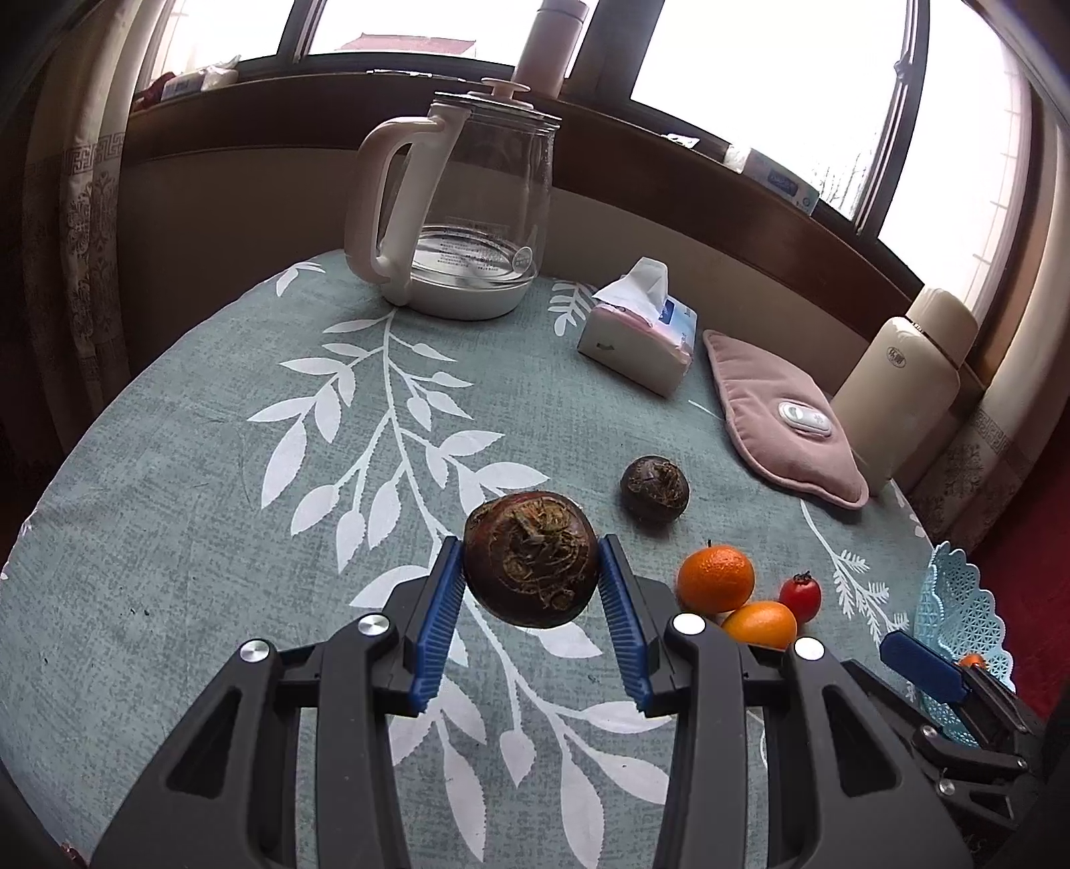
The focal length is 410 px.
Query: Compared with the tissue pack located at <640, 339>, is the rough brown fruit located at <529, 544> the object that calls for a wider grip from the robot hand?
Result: no
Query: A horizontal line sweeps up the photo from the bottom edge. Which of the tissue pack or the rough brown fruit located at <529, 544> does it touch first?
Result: the rough brown fruit
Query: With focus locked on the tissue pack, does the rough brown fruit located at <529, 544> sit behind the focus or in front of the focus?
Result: in front of the focus
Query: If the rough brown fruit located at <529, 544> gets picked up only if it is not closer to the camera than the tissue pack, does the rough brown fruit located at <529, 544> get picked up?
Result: no
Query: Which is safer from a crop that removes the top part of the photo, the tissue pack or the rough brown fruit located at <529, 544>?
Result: the rough brown fruit
